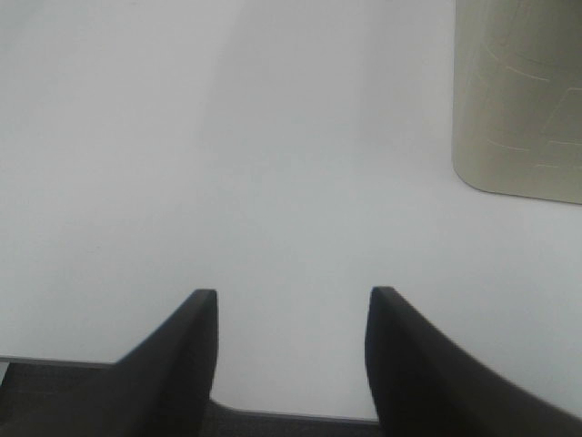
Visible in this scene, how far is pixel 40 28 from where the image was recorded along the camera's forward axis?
522 millimetres

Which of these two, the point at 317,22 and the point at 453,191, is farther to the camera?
the point at 317,22

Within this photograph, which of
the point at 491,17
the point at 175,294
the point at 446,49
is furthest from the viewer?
the point at 446,49

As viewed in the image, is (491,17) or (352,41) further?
(352,41)

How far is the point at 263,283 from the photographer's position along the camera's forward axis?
1.138 feet

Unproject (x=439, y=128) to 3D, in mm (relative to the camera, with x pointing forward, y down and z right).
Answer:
(416, -67, 135)

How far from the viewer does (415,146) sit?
408 mm

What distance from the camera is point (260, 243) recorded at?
0.36 meters

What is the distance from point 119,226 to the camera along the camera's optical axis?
37.8cm

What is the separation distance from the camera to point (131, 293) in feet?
1.14

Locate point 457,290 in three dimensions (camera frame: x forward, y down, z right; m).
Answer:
(0.336, 0.065, 0.123)

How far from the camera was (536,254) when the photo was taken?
348 millimetres

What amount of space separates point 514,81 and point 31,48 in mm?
485

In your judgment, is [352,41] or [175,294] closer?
[175,294]

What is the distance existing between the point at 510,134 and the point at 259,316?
21.8 cm

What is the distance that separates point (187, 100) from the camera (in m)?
0.45

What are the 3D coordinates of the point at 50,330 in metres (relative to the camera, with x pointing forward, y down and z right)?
(0.334, 0.093, -0.175)

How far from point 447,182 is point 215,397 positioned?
248 mm

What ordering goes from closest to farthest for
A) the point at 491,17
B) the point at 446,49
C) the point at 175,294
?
the point at 491,17
the point at 175,294
the point at 446,49

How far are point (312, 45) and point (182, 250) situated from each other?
0.860 ft

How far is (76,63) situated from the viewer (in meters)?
0.49

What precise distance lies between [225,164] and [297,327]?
160 millimetres
